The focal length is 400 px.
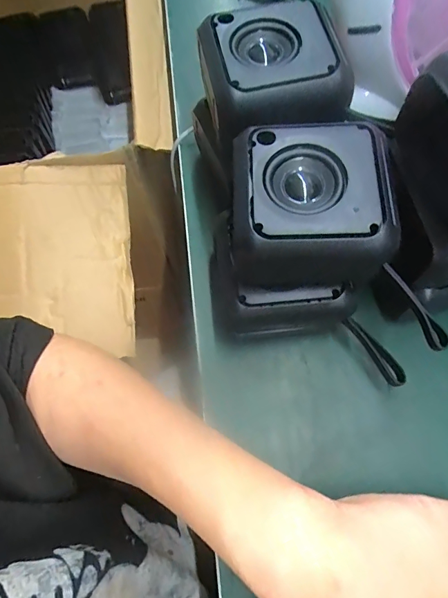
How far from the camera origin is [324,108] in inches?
10.41

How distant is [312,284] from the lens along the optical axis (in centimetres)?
26.2

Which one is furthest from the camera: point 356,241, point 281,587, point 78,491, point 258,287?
point 78,491

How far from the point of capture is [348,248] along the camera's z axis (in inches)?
8.67

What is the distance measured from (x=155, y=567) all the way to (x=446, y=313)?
0.30 m

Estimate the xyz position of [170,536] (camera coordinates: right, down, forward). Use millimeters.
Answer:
(-51, 227, 387)

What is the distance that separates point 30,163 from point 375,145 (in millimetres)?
327

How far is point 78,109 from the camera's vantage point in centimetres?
75.4

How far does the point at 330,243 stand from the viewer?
0.716 ft

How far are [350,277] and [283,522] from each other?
145 mm

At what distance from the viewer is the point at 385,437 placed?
0.928 feet

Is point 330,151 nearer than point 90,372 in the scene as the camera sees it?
Yes

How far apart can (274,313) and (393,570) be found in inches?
5.87

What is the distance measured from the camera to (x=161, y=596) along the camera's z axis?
0.31 meters

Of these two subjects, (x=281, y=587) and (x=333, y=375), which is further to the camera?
(x=333, y=375)

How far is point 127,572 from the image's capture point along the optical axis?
275mm

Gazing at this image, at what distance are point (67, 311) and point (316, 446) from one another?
0.25 metres

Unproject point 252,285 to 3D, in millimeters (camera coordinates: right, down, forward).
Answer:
(18, -9, 262)

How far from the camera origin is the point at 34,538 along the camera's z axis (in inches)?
8.89

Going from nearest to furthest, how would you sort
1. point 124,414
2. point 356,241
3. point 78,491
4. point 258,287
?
1. point 356,241
2. point 124,414
3. point 258,287
4. point 78,491

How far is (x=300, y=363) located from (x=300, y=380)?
0.48 inches

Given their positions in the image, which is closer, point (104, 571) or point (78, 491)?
point (104, 571)

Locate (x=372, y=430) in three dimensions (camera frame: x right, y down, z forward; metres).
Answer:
(0.104, 0.092, 0.284)
